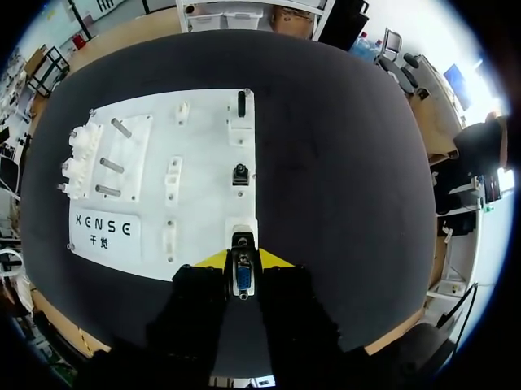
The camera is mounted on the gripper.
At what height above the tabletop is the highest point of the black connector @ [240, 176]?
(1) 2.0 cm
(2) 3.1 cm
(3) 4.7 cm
(2)
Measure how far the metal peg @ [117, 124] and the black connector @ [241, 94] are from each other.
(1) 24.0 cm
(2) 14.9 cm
(2)
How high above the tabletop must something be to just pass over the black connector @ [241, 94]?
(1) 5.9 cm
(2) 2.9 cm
(1)
